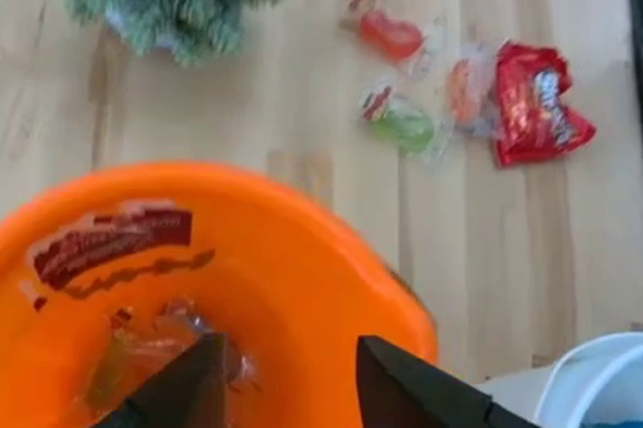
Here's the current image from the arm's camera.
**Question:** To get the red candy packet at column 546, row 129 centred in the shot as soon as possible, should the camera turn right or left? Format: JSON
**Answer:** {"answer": "right"}

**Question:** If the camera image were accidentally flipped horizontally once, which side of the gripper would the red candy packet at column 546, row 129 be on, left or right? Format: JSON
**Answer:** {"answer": "left"}

